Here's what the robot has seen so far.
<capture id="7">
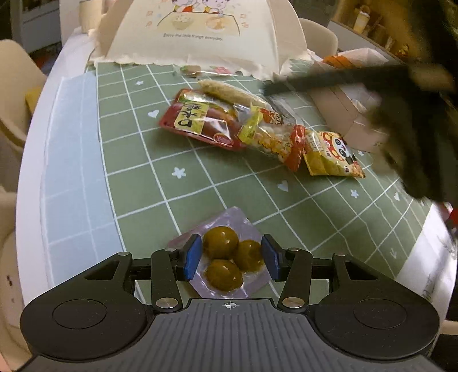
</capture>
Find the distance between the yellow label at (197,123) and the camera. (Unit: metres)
0.225 m
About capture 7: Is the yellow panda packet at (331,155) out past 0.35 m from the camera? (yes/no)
no
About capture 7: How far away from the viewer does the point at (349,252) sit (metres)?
0.194 m
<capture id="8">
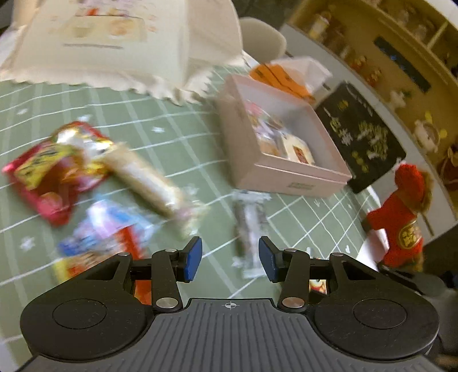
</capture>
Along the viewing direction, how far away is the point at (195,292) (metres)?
0.182 m
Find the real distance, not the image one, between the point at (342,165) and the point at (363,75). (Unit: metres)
1.229 m
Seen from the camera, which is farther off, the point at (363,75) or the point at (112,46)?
the point at (363,75)
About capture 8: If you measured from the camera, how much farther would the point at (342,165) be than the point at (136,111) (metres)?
0.065 m
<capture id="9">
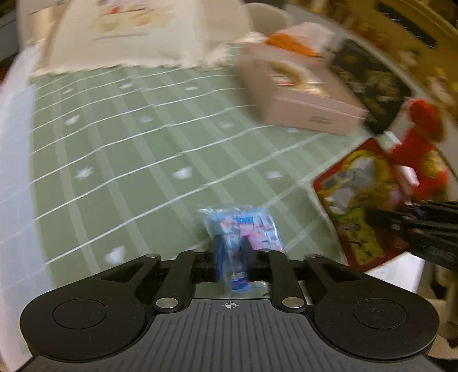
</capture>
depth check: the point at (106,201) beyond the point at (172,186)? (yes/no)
no
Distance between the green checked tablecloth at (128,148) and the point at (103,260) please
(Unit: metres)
0.127 m
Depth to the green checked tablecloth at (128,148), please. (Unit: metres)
0.221 m
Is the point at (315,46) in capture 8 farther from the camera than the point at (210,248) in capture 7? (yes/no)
yes
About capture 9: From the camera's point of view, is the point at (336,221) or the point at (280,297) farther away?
the point at (336,221)
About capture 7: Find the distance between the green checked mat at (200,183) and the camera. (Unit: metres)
0.206 m
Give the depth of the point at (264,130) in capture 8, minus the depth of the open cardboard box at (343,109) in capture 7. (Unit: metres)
0.096 m
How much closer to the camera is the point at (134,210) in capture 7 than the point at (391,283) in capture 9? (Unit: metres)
0.030 m
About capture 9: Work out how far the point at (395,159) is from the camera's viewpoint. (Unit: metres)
0.348 m
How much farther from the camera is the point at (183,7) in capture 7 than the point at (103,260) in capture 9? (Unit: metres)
0.156 m
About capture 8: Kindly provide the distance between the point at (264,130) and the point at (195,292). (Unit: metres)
0.308 m
